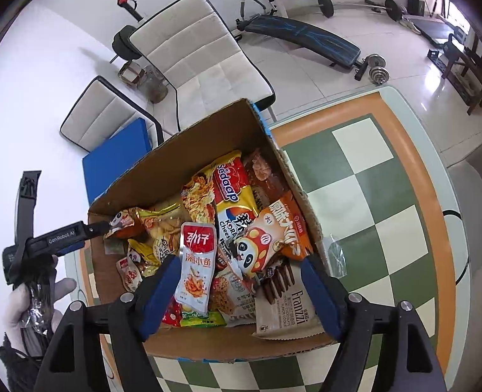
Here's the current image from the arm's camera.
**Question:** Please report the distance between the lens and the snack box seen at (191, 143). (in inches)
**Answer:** Maybe 8.7 inches.

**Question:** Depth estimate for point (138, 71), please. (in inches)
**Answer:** Depth: 48.1 inches.

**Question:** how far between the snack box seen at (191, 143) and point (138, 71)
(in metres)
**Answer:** 1.610 metres

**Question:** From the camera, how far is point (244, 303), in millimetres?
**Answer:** The depth is 208 millimetres.

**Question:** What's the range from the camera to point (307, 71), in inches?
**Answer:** The camera is 41.3 inches from point (307, 71).

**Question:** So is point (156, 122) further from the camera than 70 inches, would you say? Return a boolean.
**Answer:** False

